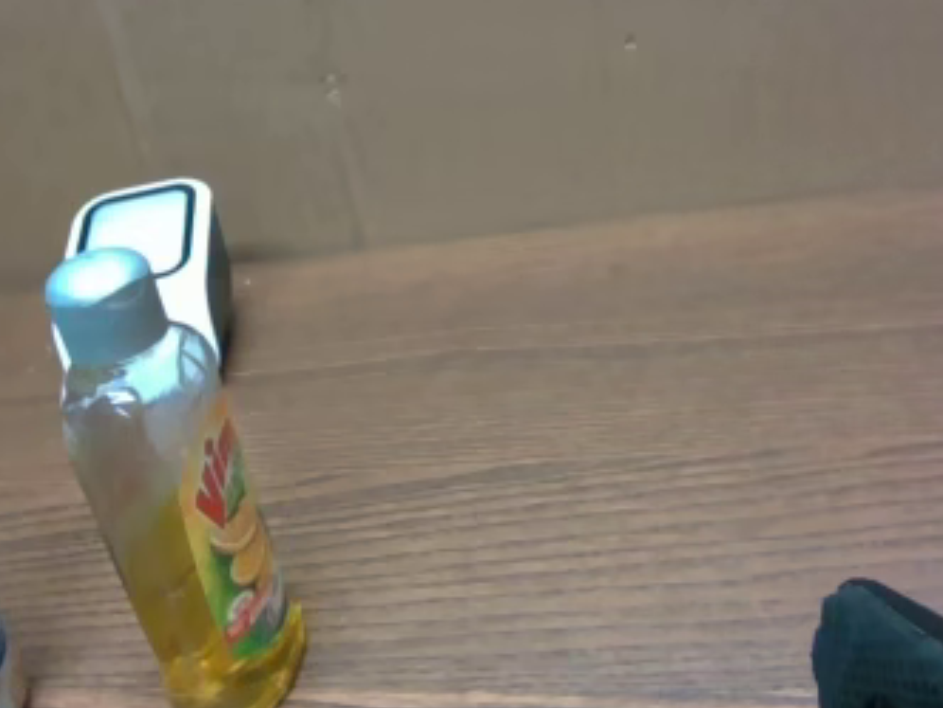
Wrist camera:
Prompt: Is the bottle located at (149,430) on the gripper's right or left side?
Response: left

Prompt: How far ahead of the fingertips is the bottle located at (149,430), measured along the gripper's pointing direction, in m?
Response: around 0.149 meters

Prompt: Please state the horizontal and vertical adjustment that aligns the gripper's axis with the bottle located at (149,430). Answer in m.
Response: left by 0.066 meters, down by 0.075 meters

